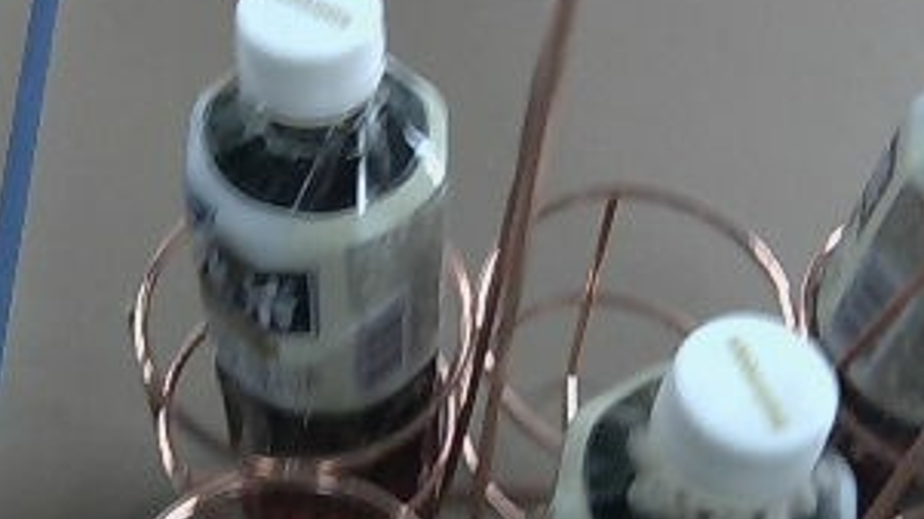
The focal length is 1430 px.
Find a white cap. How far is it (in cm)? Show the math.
Location: (311, 7)
Opposite edges: (237, 38), (385, 38)
Apparent size = 385 - 237 = 148 px
True size ≈ 3.0 cm
Distance = focal length · true size / apparent size = 1430 · 3.0 / 148 = 29.0 cm
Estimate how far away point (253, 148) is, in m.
0.306
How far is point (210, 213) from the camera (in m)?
0.313
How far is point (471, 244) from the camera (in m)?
0.522
